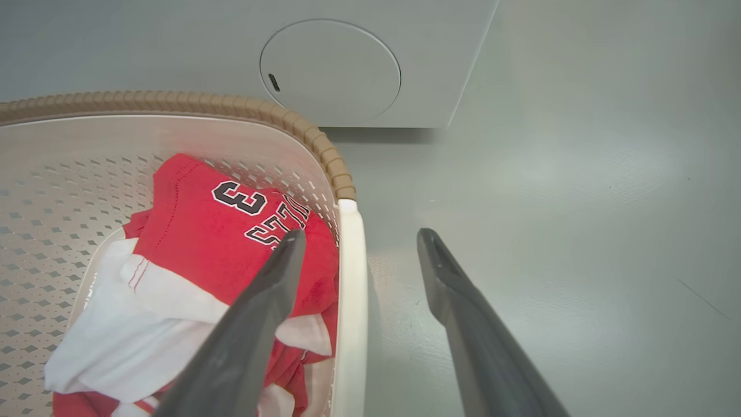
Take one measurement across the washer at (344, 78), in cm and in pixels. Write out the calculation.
Physical span: about 10.3 cm
Opposite edges: (272, 39), (390, 104)
Span in pixels = sqrt((390 - 272)^2 + (104 - 39)^2) = 135 px
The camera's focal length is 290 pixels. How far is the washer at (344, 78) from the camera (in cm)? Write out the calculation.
Depth = focal length * physical span / span in pixels = 290 * 10.3 / 135 = 22.1 cm
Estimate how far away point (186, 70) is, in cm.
21.5
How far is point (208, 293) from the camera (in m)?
0.156
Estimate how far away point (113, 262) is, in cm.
16.7
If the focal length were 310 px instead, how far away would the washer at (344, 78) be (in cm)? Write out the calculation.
Depth = focal length * physical span / span in pixels = 310 * 10.3 / 135 = 23.7 cm
